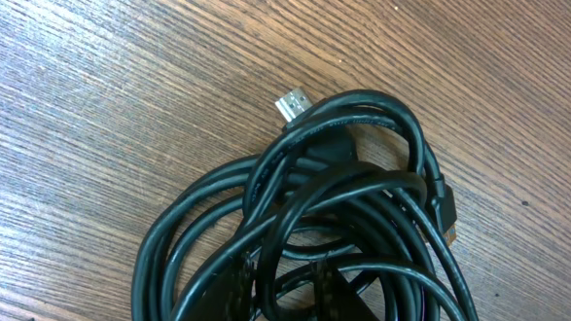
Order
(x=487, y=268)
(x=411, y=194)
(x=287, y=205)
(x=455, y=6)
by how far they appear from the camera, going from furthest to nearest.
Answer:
(x=487, y=268), (x=455, y=6), (x=411, y=194), (x=287, y=205)

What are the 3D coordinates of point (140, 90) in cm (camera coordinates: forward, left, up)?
(11.6, 5.3, 2.5)

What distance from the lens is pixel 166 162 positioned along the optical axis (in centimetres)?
12.2

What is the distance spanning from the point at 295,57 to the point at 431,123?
6.9 cm

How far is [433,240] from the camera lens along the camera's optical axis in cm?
12.3

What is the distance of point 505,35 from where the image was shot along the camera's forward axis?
14.5 centimetres

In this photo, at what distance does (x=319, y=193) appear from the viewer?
0.097 metres

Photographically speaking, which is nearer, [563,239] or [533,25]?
[533,25]

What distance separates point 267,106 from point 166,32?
46 mm

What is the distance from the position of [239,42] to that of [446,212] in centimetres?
11.4

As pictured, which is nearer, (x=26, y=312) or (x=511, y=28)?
(x=26, y=312)

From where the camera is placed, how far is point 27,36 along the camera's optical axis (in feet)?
0.348

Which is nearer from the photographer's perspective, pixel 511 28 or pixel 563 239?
pixel 511 28

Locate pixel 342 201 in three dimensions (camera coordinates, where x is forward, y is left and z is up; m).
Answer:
(0.110, -0.020, -0.014)

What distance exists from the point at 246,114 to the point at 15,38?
8.1 cm

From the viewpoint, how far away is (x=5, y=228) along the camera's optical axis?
11.3 centimetres

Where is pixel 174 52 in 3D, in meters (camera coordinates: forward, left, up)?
(0.116, 0.041, 0.040)

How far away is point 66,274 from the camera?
0.393 ft

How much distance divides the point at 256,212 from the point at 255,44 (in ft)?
0.211

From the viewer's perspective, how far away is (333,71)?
0.130m

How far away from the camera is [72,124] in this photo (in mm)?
113

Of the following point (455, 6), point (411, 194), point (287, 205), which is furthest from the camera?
point (455, 6)

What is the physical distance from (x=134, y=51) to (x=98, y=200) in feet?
0.187
